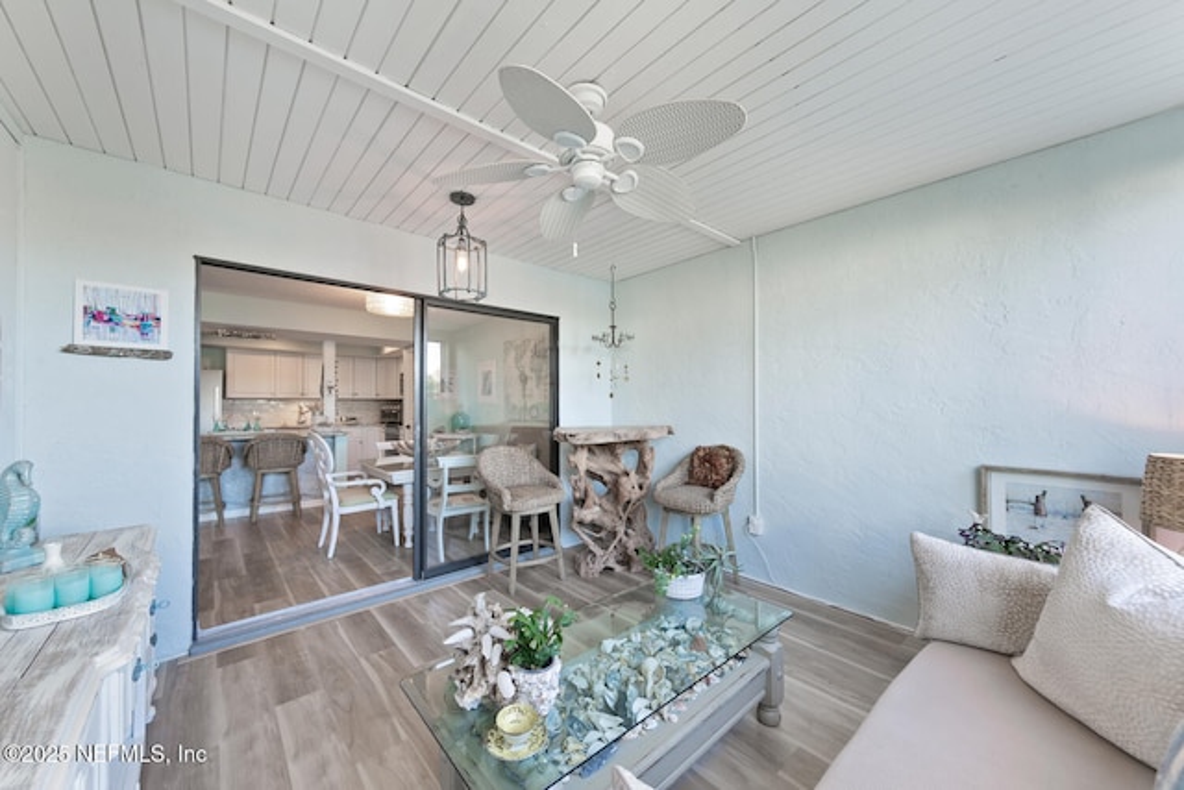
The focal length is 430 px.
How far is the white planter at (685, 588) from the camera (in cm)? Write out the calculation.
Endpoints: (665, 590), (705, 585)
Physical span ≈ 17.3 cm
Apparent span = √((705 - 665)² + (590 - 585)²) = 40 px
Distance from the camera = focal length × physical span / apparent span = 430 × 17.3 / 40 = 186.0 cm
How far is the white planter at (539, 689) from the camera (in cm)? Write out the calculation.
Endpoints: (557, 655), (542, 716)
Physical span ≈ 16.6 cm
Apparent span = √((557 - 542)² + (716 - 655)²) = 63 px
Distance from the camera = focal length × physical span / apparent span = 430 × 16.6 / 63 = 113.3 cm
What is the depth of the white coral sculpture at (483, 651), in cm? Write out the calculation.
Endpoints: (476, 594), (481, 705)
Physical span ≈ 30.4 cm
Apparent span = √((481 - 476)² + (705 - 594)²) = 111 px
Distance from the camera = focal length × physical span / apparent span = 430 × 30.4 / 111 = 117.8 cm
